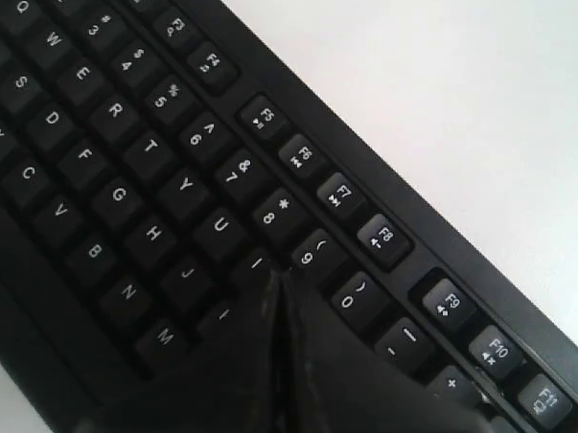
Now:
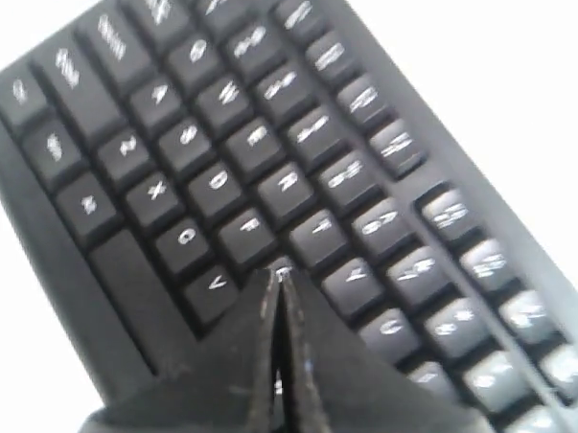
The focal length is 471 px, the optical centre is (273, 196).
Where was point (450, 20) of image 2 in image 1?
out of view
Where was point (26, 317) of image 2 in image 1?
out of view
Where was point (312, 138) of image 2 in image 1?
[134, 66]
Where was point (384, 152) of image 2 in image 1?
[200, 70]
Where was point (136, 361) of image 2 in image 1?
out of view
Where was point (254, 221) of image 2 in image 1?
[89, 150]
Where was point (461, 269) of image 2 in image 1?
[277, 166]
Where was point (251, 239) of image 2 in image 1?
[87, 166]
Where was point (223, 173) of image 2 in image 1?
[56, 111]
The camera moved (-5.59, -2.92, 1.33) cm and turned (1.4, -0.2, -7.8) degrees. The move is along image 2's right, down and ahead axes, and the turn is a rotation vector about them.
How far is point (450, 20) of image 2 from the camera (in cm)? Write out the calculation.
In image 1: out of view, so can't triangulate
Estimated depth ≈ 18.7 cm
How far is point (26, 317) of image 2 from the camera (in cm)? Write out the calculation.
In image 1: out of view, so can't triangulate
Estimated depth ≈ 17.1 cm
